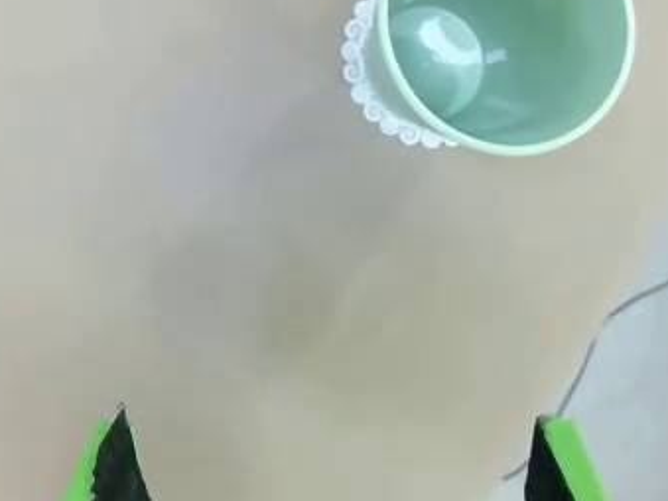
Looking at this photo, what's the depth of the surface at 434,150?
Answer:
roughly 15.0 inches
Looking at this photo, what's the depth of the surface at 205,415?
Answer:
roughly 15.8 inches
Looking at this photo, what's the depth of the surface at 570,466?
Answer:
roughly 4.5 inches
